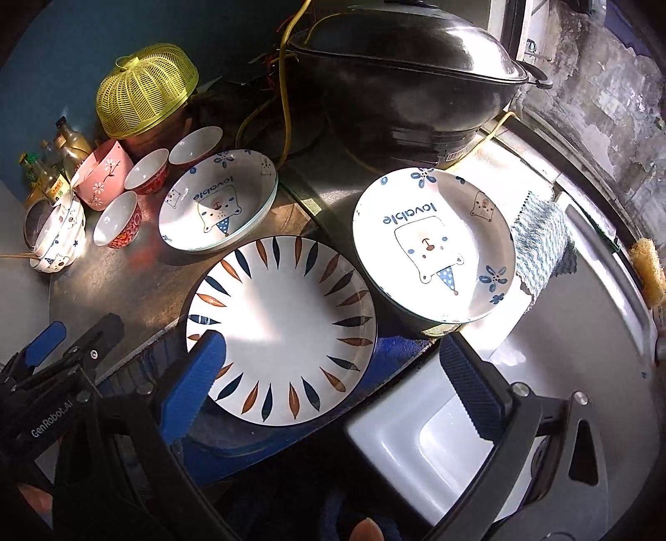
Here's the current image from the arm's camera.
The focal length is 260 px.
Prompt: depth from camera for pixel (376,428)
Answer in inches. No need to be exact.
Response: 8 in.

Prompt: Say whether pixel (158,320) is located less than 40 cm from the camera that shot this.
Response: Yes.

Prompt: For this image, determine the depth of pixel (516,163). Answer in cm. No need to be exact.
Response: 35 cm.

